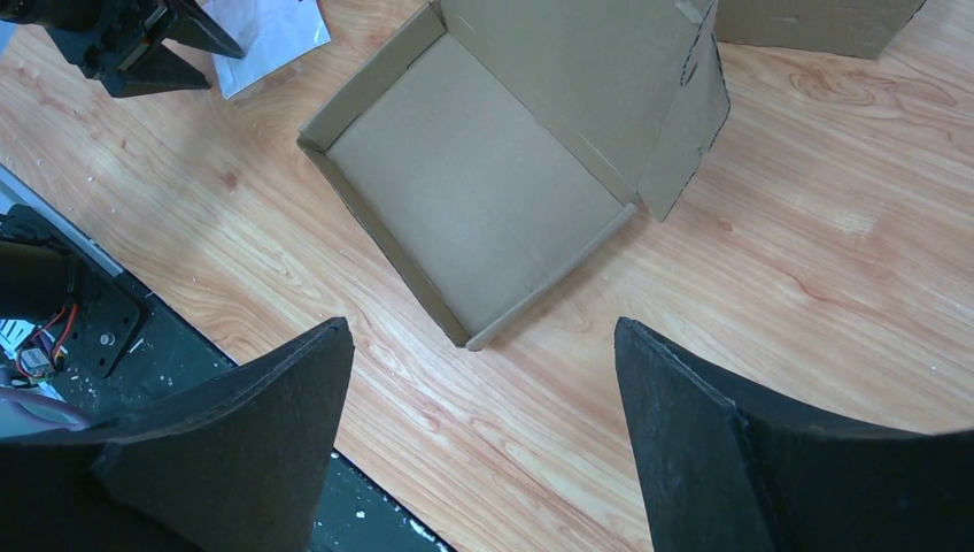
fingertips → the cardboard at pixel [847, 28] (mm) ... 283
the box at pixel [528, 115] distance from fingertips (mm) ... 230
